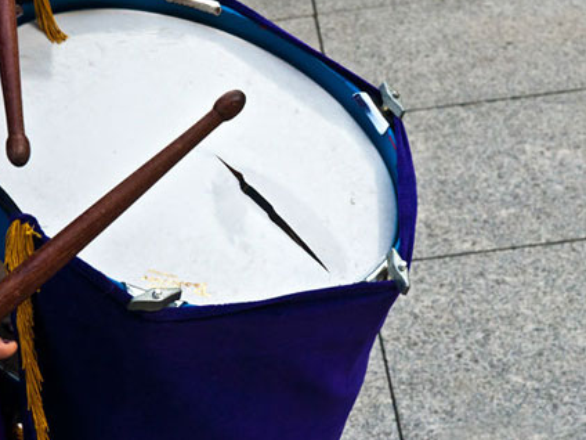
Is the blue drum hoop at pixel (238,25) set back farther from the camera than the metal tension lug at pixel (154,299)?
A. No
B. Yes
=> B
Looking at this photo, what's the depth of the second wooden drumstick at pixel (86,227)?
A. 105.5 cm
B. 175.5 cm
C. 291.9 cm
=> A
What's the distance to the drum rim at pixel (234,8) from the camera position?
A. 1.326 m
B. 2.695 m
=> A
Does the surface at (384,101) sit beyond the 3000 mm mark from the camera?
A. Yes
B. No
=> B
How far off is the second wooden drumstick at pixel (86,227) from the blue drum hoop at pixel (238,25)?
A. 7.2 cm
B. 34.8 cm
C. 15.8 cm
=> B
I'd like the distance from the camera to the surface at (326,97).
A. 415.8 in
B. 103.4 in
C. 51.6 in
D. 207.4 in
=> C
